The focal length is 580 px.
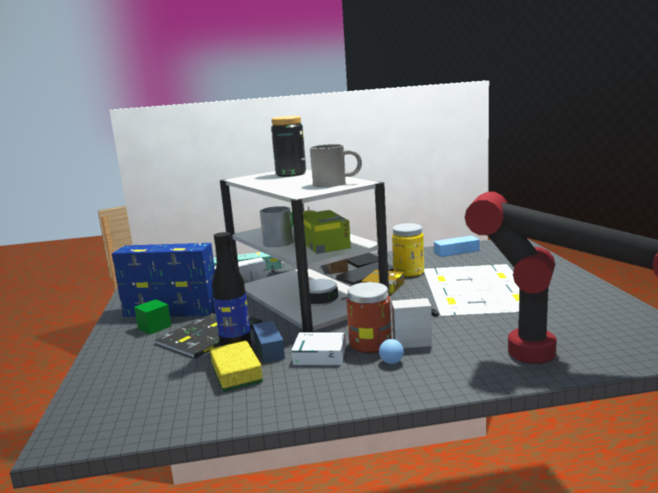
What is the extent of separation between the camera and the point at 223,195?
1.365 meters

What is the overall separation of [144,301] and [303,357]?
1.505 ft

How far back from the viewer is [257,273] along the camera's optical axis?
1.493 meters

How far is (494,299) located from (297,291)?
44.8 centimetres

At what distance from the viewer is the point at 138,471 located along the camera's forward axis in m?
2.163

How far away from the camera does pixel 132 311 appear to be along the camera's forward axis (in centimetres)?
131.2

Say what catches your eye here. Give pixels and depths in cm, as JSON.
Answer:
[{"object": "mug", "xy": [276, 226], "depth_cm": 125.2}, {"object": "block", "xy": [268, 342], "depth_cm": 105.2}, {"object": "box", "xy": [326, 232], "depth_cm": 119.2}]

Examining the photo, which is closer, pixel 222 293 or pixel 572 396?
pixel 572 396

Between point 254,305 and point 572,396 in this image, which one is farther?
point 254,305

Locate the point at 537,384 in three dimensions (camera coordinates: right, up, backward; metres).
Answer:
(0.331, -0.219, -0.925)

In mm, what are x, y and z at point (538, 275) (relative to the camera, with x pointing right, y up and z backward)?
(339, -47, -944)

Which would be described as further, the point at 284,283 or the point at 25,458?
the point at 284,283

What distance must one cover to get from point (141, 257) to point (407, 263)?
62.1cm

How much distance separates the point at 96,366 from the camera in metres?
1.094

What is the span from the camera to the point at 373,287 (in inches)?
42.10

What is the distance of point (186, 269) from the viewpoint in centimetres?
126.4

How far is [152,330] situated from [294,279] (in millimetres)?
379

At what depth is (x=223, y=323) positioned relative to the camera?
107.2 centimetres
